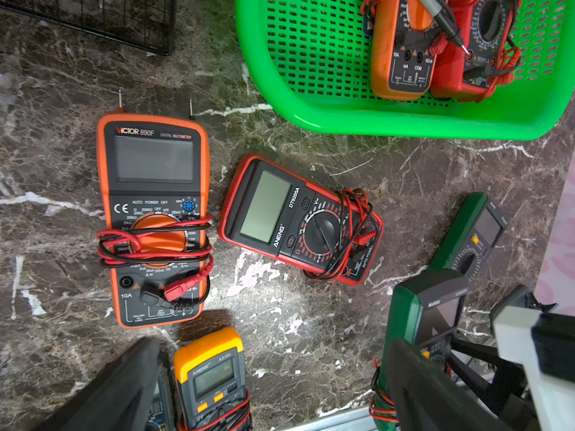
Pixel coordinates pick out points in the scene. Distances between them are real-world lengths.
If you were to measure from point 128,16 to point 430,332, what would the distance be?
0.372m

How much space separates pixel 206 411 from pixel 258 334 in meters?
0.087

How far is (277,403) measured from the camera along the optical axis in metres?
0.326

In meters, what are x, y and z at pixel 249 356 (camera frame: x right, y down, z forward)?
(-0.047, 0.163, 0.295)

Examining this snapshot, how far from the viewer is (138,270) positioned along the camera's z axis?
0.632 ft

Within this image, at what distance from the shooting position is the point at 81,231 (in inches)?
8.04

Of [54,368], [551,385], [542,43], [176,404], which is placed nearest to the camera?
[551,385]

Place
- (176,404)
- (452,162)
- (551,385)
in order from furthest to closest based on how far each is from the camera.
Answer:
(452,162) → (176,404) → (551,385)

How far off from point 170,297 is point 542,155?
0.632 m

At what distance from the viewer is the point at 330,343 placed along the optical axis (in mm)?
343

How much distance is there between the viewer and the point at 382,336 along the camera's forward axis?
1.258 feet

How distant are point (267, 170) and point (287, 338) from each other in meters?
0.207

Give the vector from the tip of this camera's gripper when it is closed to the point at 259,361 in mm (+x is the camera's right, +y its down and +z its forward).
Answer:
(-30, 122, 207)

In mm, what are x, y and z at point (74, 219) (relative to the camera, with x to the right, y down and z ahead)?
(-187, 3, 200)

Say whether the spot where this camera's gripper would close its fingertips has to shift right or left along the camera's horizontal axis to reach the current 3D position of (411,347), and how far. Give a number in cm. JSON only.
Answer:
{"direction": "right", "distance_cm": 5.0}

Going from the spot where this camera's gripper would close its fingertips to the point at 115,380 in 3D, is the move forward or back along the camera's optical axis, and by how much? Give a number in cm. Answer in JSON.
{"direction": "back", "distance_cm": 2.9}

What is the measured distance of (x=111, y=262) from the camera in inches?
7.07

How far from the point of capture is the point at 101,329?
0.224 m

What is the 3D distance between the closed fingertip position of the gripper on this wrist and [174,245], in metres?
0.135

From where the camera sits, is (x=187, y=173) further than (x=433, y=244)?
No

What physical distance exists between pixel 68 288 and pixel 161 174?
0.453 feet

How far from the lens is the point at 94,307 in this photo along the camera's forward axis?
218 mm

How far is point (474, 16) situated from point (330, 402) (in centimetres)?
48.2

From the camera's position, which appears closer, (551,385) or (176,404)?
(551,385)

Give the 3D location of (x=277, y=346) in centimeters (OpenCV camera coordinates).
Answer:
(-1.4, 15.6, 30.8)

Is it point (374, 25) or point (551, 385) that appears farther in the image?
point (374, 25)

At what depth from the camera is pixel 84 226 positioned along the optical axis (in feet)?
0.670
